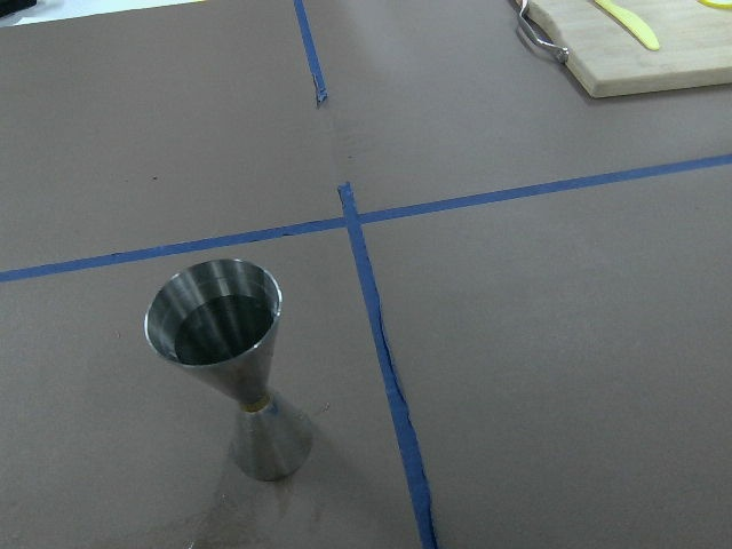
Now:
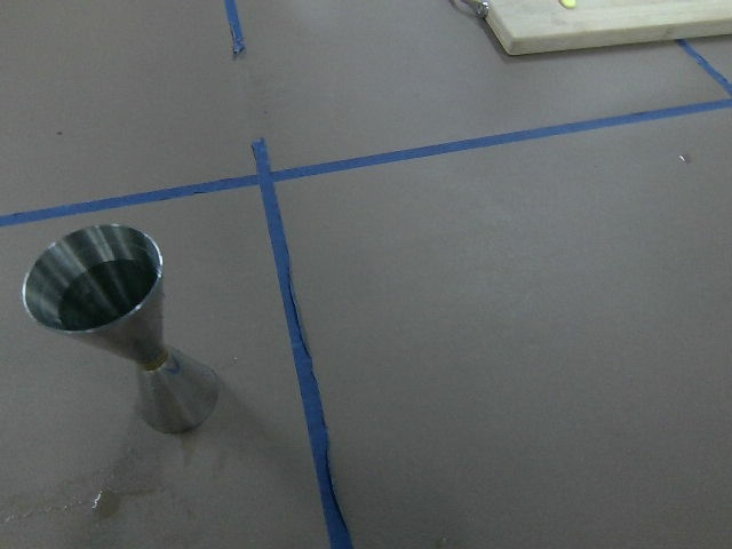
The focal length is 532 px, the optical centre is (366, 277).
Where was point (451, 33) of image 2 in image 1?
[532, 78]
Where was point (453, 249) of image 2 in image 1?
[551, 294]
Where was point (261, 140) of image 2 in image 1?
[347, 183]
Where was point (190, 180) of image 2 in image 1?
[279, 222]
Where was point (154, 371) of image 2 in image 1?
[256, 413]
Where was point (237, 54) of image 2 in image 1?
[320, 102]
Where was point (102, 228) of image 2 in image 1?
[222, 261]
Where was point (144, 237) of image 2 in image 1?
[263, 273]
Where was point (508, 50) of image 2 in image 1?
[592, 93]
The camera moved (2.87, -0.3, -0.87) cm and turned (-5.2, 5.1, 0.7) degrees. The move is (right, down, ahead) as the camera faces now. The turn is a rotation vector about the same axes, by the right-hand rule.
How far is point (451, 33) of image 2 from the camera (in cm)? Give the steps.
Match in image 1: (532, 78)
Lens distortion: small
Without the rotation = (532, 78) rotated by (5.2, -5.1, -0.7) degrees = (484, 25)
Parallax in x = 484 - 451 = 33 px
Pixels from centre = 484 - 366 = 118 px
Depth = (focal length * move right - pixels from centre * move ahead) / parallax = (532 * 2.87 - 118 * (-0.87)) / 33 = (1526.84 - (-102.66)) / 33 = 1629.5 / 33 = 49.4 cm
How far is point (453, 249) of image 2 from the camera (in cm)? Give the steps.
Match in image 1: (551, 294)
Lens distortion: small
Without the rotation = (551, 294) rotated by (5.2, -5.1, -0.7) degrees = (499, 244)
Parallax in x = 499 - 453 = 46 px
Pixels from centre = 499 - 366 = 133 px
Depth = (focal length * move right - pixels from centre * move ahead) / parallax = (532 * 2.87 - 133 * (-0.87)) / 46 = (1526.84 - (-115.71)) / 46 = 1642.55 / 46 = 35.7 cm
